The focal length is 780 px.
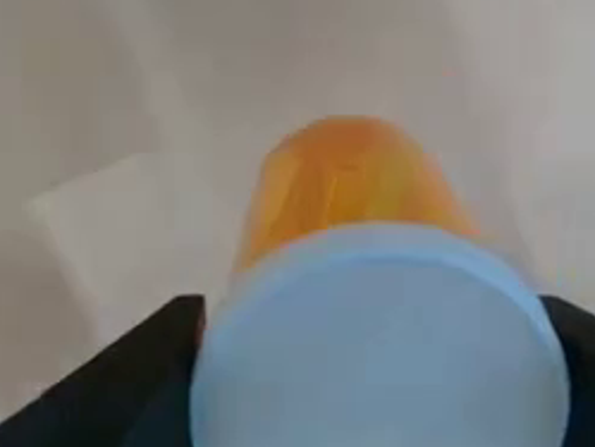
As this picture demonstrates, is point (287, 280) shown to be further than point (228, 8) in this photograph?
No

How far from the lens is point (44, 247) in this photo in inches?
9.12

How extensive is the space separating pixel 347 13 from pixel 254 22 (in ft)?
0.09

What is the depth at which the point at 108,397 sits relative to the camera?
2.86 inches

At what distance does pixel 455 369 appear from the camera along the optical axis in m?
0.09

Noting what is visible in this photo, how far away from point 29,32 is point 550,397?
17.4cm

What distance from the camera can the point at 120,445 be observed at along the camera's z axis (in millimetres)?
67

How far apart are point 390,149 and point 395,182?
0.02 meters

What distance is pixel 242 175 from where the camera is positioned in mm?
229

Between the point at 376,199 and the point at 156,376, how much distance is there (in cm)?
4.4

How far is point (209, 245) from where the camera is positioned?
0.24 meters

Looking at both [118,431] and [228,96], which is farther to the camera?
[228,96]

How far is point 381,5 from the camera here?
21.5cm

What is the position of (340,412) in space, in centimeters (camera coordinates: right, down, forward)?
(0.5, 2.2, 9.2)

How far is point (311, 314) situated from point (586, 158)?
17.5cm

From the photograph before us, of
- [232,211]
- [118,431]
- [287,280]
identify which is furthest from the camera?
[232,211]

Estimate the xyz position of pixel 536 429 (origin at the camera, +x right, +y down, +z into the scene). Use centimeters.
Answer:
(2.8, 2.4, 9.3)

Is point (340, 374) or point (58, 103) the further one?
point (58, 103)

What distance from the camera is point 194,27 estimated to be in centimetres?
21.2

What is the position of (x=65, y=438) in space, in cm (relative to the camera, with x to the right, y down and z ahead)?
(-2.0, 1.8, 6.5)

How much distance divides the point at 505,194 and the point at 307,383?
0.537 ft

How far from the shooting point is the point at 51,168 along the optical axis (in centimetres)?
22.3

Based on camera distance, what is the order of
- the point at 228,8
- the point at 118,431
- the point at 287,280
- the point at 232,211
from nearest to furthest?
the point at 118,431 → the point at 287,280 → the point at 228,8 → the point at 232,211
